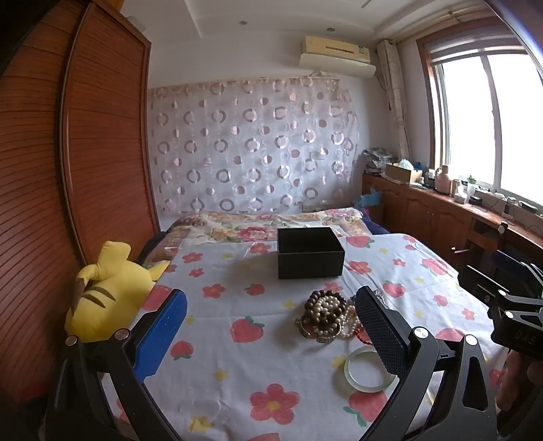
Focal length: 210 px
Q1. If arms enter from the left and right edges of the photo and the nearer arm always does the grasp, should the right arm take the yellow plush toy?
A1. no

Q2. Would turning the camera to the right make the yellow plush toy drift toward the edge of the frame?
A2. yes

